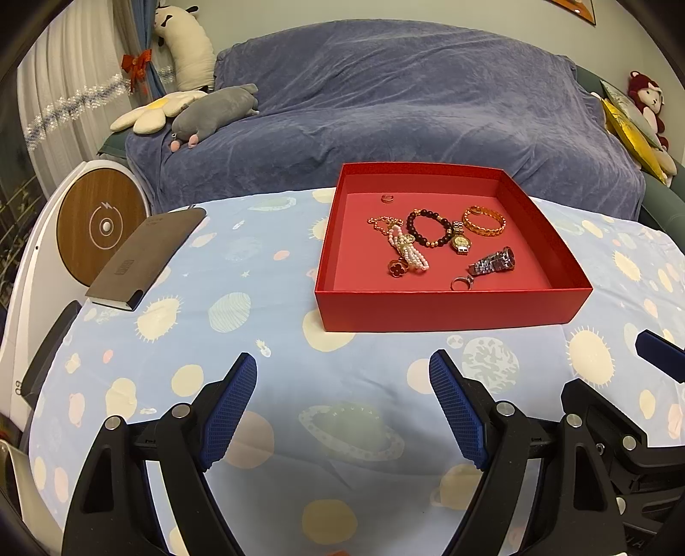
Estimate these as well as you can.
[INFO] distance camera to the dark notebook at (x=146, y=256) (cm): 31
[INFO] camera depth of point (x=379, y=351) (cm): 20
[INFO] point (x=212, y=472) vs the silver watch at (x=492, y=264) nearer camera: point (x=212, y=472)
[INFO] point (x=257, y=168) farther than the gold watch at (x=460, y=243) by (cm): 51
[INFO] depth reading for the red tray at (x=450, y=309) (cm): 18
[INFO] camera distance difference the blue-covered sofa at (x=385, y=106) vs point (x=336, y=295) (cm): 63
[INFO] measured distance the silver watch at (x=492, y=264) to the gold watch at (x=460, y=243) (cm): 4
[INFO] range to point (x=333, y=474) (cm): 14
